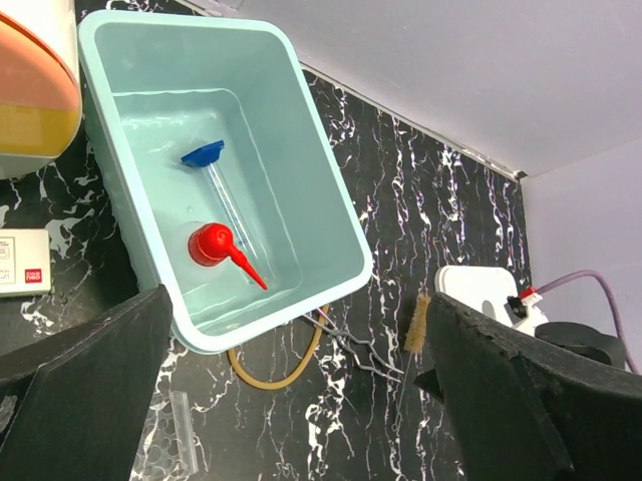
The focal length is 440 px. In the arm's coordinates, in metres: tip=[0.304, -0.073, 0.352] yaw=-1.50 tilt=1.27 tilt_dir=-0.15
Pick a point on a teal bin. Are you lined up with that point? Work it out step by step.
Teal bin: at (196, 82)
Spot straight below the gripper: (99, 355)
Offset right in the picture ≈ 0.048 m
Offset up in the picture ≈ 0.295 m
Picture right, in the arm's axes = (cos(yaw), sin(yaw)) = (cos(-1.50), sin(-1.50)) = (0.071, -0.997)
Picture up, in the arm's axes = (-sin(yaw), cos(yaw)) = (0.997, 0.071)
Move = offset right × picture right + offset up × picture up = 0.048 × (0.071, -0.997) + 0.295 × (0.997, 0.071) = (0.298, -0.027) m
Goal = tip + move = (0.304, -0.073) + (0.298, -0.027) = (0.602, -0.100) m
Distance to move = √(0.298² + (-0.027)²) = 0.299 m
Lined up (within 0.02 m)? 0.299 ≥ 0.02, so no
